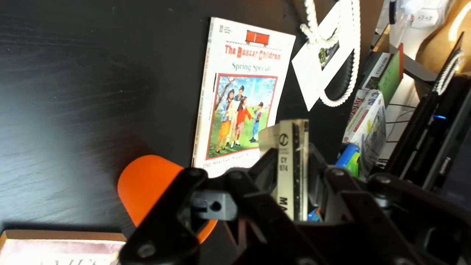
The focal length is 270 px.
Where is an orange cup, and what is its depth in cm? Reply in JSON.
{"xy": [148, 184], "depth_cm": 23.9}
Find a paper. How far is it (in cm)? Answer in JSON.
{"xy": [307, 73], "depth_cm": 45.2}
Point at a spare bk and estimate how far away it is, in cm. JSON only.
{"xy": [63, 253], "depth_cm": 23.9}
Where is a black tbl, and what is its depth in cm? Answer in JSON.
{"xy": [73, 110], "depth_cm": 21.9}
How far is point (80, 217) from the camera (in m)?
0.256
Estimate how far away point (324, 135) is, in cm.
59.6
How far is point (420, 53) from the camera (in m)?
1.451
